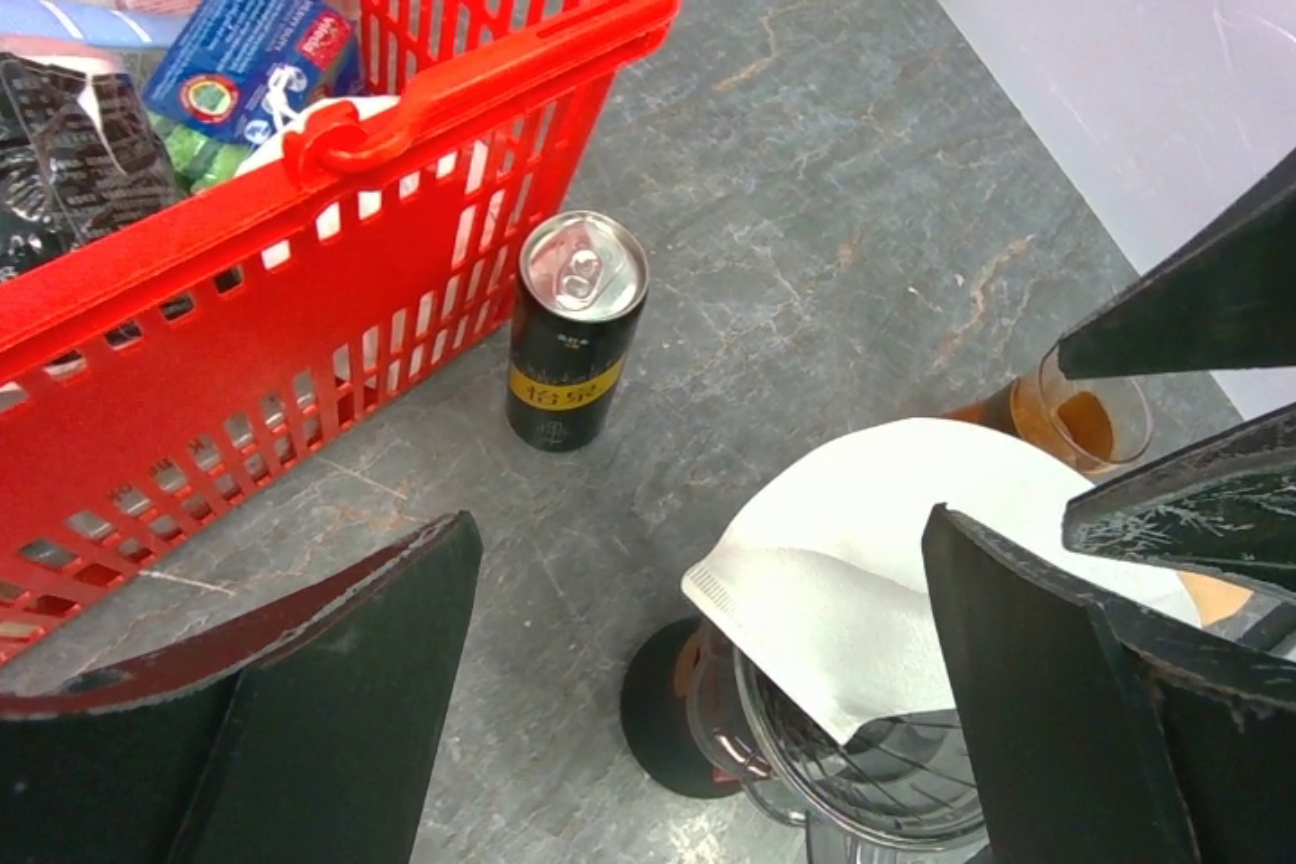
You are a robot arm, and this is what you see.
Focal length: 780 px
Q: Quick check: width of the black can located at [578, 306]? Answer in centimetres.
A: Around 5.2 cm
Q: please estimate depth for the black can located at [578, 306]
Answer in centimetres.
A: Around 31.8 cm
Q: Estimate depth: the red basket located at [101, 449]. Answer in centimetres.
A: Around 24.7 cm
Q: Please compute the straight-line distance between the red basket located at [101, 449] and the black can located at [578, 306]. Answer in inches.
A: Around 6.6 in
